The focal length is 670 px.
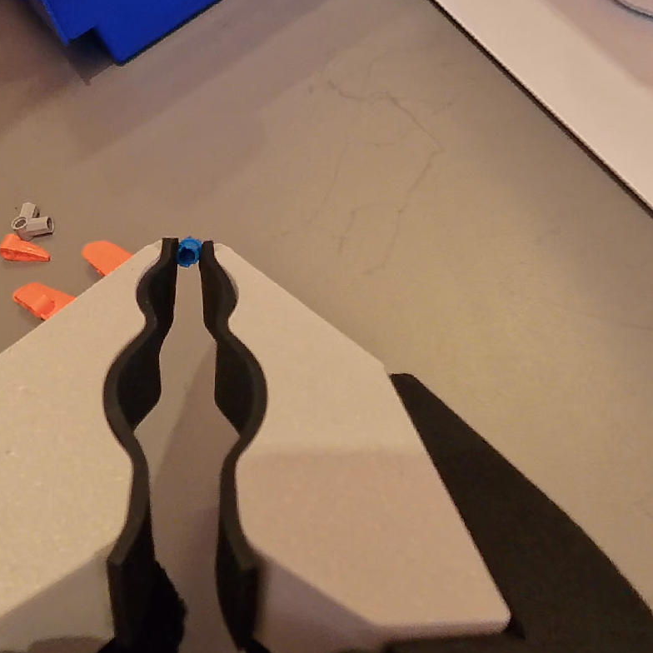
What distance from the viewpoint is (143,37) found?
11.91 inches

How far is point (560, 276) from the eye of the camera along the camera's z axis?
21.1cm

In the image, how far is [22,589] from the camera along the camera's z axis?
0.202 feet

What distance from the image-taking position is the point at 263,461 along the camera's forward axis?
0.082 metres

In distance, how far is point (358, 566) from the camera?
7.2 centimetres

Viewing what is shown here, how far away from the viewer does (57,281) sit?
0.244 metres
